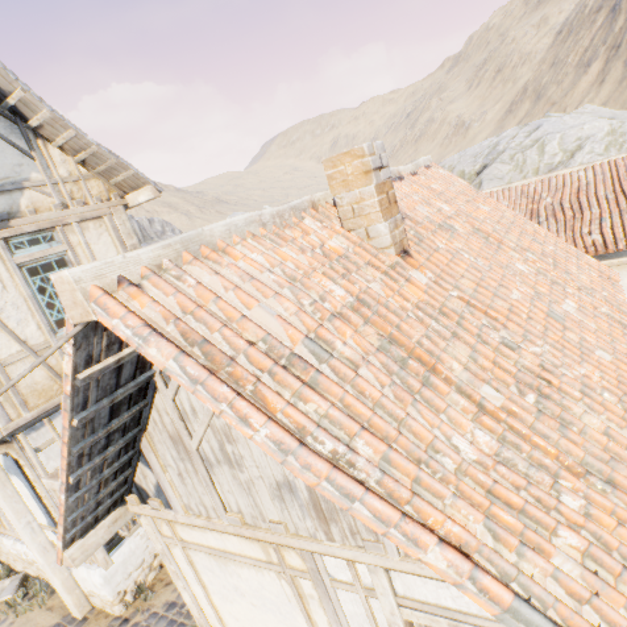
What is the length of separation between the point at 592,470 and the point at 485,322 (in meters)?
1.64

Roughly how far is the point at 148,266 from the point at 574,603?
3260 mm

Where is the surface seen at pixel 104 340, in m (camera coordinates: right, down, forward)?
(-1.49, 0.20, 3.13)

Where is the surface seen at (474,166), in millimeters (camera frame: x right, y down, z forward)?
(9061, -8192, 23175)

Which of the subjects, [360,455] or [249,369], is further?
[249,369]

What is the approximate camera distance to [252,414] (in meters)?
2.32

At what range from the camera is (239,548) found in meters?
4.88

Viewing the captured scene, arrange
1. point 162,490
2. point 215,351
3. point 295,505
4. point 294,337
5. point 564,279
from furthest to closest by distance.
point 564,279 > point 162,490 > point 295,505 > point 294,337 > point 215,351

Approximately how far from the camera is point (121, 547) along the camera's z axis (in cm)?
819

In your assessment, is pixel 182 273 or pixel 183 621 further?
pixel 183 621

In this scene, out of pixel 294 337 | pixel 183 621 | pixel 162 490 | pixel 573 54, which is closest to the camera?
pixel 294 337

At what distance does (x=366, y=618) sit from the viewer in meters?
4.19

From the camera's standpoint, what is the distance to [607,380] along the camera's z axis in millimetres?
4244

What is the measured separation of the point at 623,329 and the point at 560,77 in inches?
2534

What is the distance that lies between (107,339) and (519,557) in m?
3.02

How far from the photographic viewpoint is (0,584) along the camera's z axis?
9.71 m

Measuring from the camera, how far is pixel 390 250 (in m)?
4.53

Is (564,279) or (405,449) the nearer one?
(405,449)

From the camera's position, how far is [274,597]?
16.2 feet

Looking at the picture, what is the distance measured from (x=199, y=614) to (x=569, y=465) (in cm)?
574

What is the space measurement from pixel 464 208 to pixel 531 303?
2.57 meters

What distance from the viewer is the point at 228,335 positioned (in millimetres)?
2724

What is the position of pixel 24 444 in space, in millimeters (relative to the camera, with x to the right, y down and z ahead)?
(-4790, 2189, 7294)
